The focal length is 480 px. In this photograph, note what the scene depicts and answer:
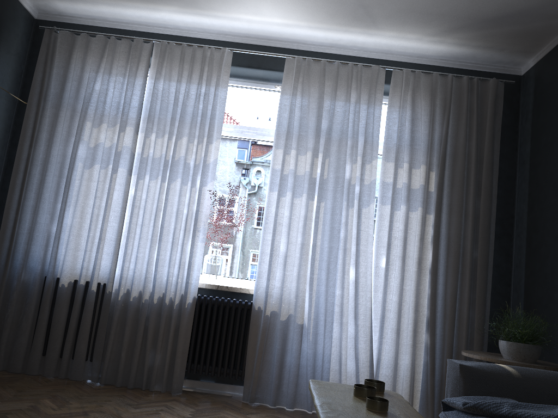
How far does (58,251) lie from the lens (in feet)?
12.5

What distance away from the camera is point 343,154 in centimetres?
385

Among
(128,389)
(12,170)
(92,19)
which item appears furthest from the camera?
(92,19)

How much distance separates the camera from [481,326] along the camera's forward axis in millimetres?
3666

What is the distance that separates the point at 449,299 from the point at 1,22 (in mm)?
4111

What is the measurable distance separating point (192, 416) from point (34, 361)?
142 cm

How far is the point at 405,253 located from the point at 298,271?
2.76 ft

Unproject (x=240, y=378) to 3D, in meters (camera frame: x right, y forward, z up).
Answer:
(-0.30, 3.80, -1.28)

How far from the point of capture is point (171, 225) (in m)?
3.81

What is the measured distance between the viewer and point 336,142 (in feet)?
12.9

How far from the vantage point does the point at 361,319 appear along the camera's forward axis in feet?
11.9

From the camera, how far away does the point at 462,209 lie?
149 inches

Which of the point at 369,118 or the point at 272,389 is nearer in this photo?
the point at 272,389

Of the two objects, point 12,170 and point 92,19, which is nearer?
point 12,170

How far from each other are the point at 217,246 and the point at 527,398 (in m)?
2.57

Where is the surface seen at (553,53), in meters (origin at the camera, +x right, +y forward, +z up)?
(2.11, 3.71, 1.26)

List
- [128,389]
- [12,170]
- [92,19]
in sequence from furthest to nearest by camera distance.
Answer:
[92,19]
[12,170]
[128,389]

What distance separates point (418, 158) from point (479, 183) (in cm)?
54

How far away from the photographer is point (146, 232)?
3777mm

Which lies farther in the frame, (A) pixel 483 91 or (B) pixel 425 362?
(A) pixel 483 91

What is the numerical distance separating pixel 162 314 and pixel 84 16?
8.80 ft

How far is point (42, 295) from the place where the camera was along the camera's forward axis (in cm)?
374

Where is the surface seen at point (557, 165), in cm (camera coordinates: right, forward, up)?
(200, 348, 37)
